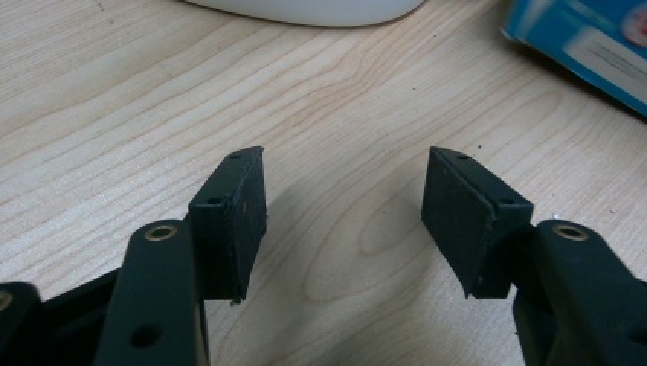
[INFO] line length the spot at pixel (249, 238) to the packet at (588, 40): 14cm
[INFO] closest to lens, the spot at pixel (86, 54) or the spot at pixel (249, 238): the spot at pixel (249, 238)
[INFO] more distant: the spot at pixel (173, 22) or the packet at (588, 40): the spot at pixel (173, 22)
